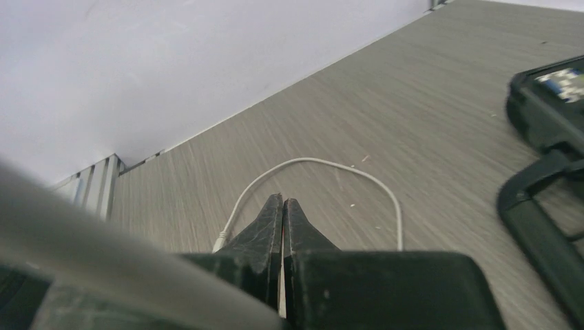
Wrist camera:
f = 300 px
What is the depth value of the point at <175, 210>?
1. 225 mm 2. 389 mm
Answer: 2
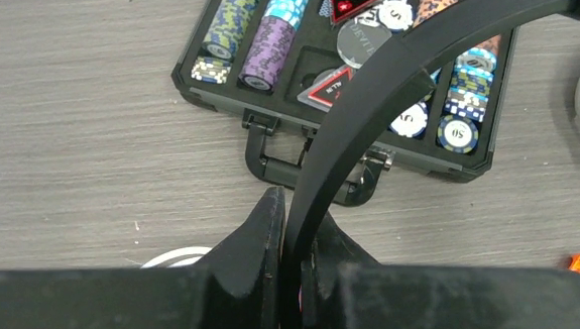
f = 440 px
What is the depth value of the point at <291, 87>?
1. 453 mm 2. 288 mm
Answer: 1
